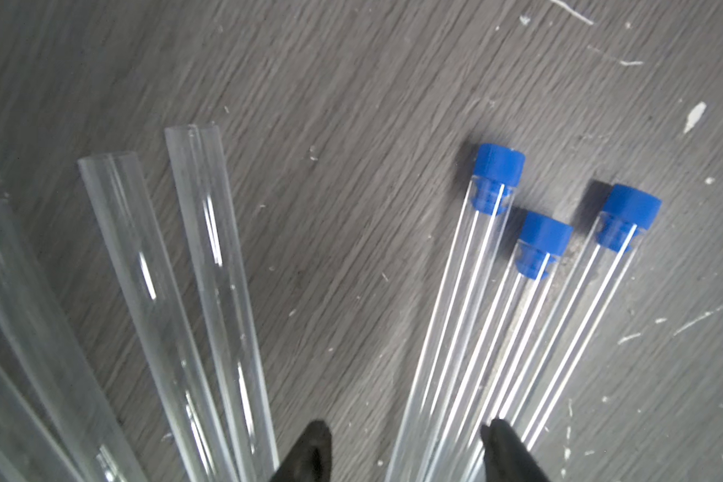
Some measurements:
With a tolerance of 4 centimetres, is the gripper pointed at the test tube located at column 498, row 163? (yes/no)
no

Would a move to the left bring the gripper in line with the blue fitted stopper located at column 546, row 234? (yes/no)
no

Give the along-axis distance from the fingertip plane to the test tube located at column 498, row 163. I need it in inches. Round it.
2 inches from the fingertips.

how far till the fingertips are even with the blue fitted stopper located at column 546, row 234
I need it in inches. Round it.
Around 2 inches to go.

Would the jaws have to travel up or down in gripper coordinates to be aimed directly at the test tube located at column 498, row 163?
Move the gripper up.

